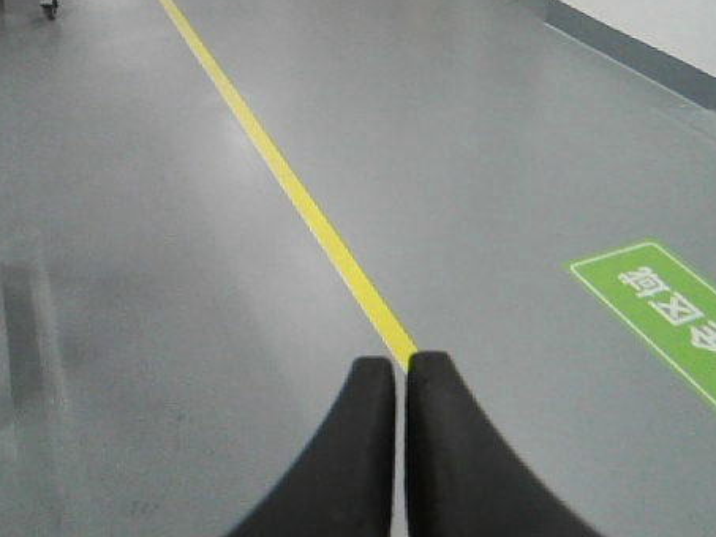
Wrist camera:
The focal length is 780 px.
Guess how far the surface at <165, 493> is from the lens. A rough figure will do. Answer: Approx. 1.3 m
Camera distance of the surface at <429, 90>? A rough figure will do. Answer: Approx. 2.6 m
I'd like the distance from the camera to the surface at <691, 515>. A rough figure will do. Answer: Approx. 1.3 m
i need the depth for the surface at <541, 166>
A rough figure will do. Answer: Approx. 2.2 m
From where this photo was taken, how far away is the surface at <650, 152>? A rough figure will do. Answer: Approx. 2.3 m
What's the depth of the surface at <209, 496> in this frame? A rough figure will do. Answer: Approx. 1.3 m
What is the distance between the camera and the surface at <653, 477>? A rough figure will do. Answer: Approx. 1.3 m
